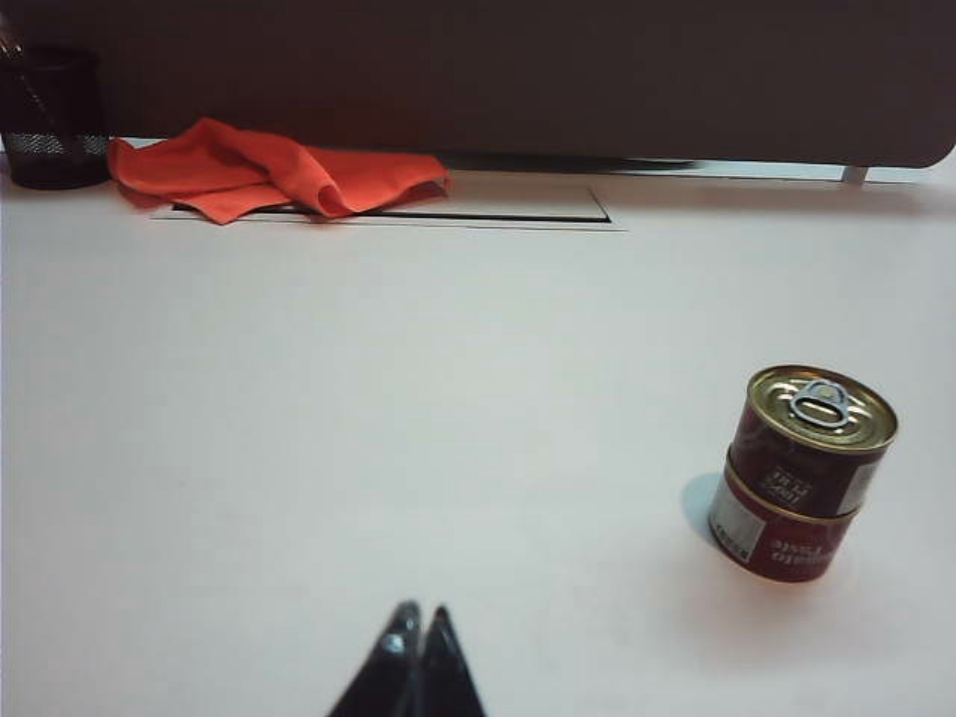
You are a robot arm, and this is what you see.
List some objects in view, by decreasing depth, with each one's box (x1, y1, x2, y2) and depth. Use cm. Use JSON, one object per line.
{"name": "red cloth", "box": [108, 118, 448, 224], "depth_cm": 60.1}
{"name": "black mesh pen holder", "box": [0, 46, 109, 190], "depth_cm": 56.1}
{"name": "small tin can", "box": [708, 459, 857, 583], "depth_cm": 27.3}
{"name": "small tin can", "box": [729, 366, 898, 518], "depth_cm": 24.5}

